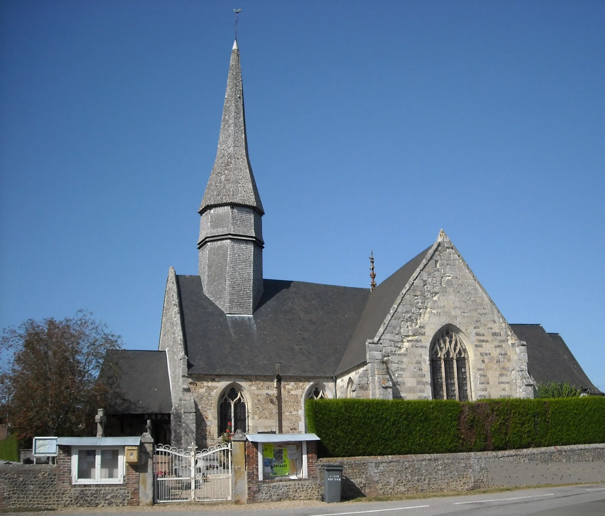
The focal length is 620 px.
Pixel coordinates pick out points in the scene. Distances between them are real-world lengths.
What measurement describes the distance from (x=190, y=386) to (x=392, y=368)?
22.7ft

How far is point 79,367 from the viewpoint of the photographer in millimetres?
20797

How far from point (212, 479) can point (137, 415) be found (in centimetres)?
724

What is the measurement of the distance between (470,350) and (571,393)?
5334 mm

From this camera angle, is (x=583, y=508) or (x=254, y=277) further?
(x=254, y=277)

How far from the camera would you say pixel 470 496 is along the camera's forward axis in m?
16.0

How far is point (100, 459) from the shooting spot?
14.5 metres

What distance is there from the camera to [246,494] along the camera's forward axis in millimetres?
14805

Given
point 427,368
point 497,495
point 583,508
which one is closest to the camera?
point 583,508

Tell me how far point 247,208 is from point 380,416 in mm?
11769

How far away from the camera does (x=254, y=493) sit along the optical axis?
48.7 feet

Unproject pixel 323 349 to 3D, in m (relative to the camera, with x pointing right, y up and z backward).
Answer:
(0.81, -3.59, -24.44)

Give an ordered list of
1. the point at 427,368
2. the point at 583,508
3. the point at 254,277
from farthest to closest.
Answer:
the point at 254,277
the point at 427,368
the point at 583,508

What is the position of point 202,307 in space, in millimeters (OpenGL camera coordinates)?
(-3914, -1937, -24531)

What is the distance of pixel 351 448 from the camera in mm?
16875

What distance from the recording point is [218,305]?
2488 cm

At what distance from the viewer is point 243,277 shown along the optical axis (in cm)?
2517

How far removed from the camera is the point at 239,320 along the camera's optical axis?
24.6 m

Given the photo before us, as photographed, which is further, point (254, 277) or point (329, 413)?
point (254, 277)

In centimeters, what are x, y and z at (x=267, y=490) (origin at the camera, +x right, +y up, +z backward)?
(-85, -557, -1499)

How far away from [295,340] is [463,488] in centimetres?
923

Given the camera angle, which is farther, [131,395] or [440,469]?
[131,395]

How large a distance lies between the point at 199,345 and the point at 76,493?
8868 mm
